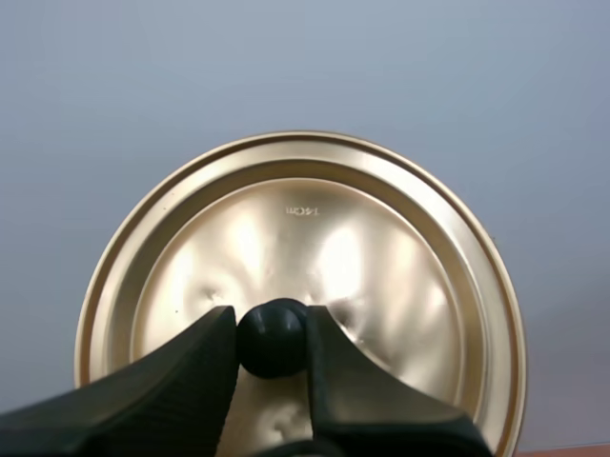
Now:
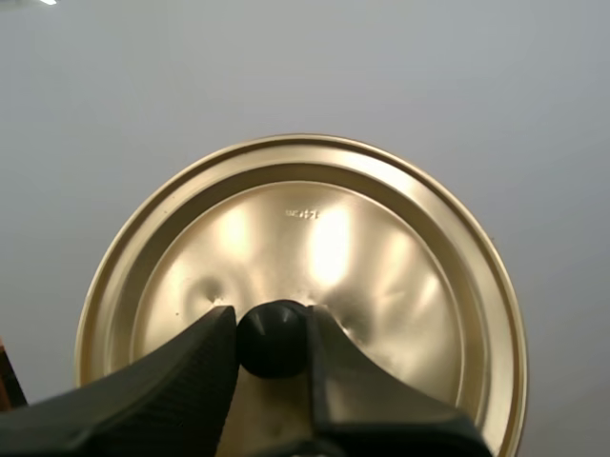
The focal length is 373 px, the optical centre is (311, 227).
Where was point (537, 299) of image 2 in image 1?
[531, 205]
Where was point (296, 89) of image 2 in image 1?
out of view
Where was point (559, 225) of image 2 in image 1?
[572, 113]
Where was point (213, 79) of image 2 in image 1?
out of view
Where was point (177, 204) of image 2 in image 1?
moved
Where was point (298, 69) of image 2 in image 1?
out of view
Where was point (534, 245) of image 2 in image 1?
[538, 139]
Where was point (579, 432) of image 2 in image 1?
[548, 340]
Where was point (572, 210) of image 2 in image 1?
[590, 95]
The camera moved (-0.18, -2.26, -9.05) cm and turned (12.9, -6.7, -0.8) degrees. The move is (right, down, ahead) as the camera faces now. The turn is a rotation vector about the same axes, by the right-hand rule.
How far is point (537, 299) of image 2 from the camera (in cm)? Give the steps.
In image 1: (531, 205)
Lens distortion: small
Corrected for the turn = (531, 205) rotated by (-12.9, 6.7, 0.8) degrees = (598, 295)
Shift in x = 598 - 537 = 61 px
Pixels from centre = 598 - 311 = 287 px
Depth = (focal length × move right - pixels from centre × move ahead) / shift = (373 × (-0.18) - 287 × (-9.05)) / 61 = (-67.14 - (-2597.35)) / 61 = 2530.21 / 61 = 41.5 cm
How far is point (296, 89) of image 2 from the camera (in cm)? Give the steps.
In image 1: out of view, so can't triangulate
Depth ≈ 39.0 cm
